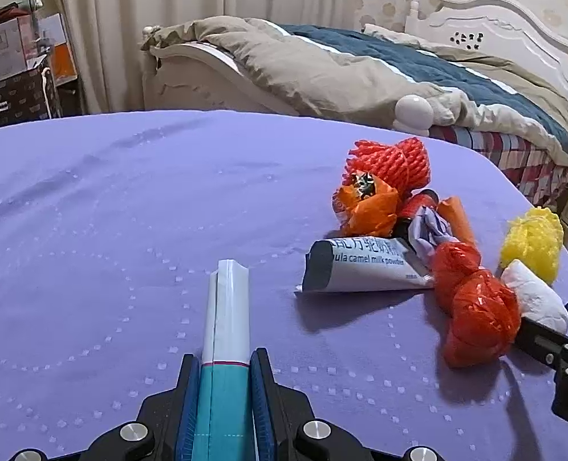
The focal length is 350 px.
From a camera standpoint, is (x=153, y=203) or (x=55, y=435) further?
(x=153, y=203)

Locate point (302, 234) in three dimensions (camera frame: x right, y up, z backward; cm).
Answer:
(1.3, -0.3, -23.7)

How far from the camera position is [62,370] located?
0.424 feet

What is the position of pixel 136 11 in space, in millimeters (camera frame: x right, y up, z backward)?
(-707, 1202, -1474)

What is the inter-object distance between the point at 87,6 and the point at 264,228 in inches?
72.74

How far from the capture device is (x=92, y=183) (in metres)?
0.262

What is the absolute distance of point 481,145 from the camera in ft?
2.260

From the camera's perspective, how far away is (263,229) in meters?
0.237

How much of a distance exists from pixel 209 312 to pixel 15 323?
0.390 ft

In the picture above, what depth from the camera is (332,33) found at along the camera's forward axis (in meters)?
1.172

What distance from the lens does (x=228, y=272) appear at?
13.8 cm

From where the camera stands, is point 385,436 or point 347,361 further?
point 347,361

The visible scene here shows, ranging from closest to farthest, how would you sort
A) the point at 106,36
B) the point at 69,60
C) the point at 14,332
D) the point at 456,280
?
the point at 14,332, the point at 456,280, the point at 69,60, the point at 106,36

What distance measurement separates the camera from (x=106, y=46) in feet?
4.950

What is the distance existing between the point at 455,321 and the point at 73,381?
186 millimetres

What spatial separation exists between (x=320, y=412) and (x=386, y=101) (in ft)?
1.609

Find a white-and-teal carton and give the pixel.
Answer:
(226, 351)

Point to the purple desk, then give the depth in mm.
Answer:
[36, 249], 191 mm

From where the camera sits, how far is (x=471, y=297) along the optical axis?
15.3cm
